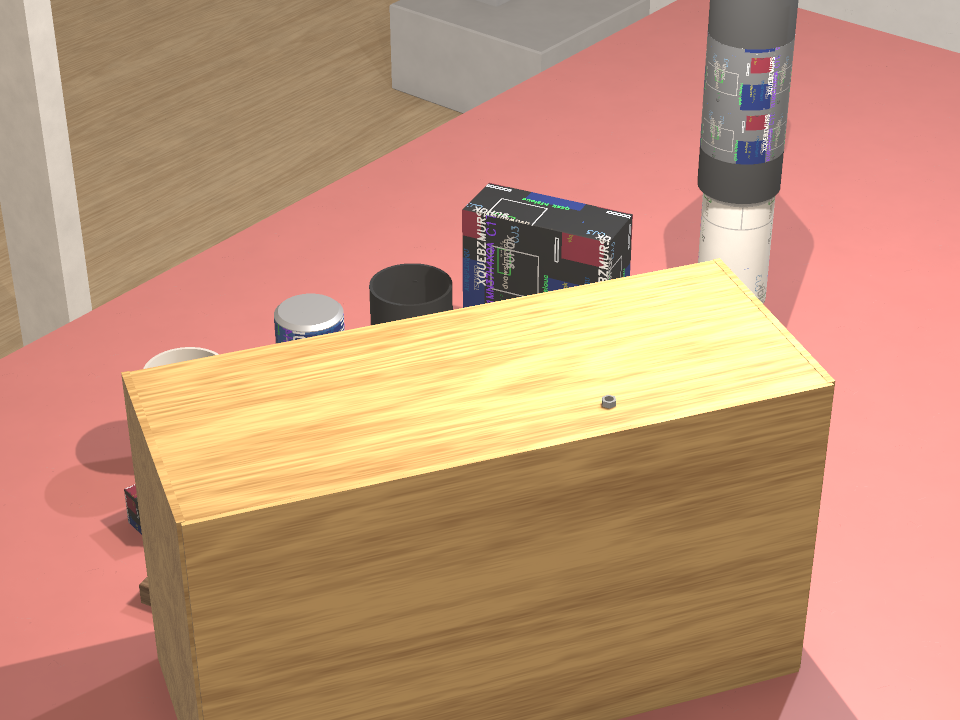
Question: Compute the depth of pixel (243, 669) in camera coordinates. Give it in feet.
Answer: By my estimate, pixel (243, 669) is 4.3 feet from the camera.

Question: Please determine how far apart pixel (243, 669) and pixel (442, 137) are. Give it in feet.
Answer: The real-world distance between pixel (243, 669) and pixel (442, 137) is approximately 3.8 feet.

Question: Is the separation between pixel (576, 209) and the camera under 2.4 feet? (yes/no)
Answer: No.

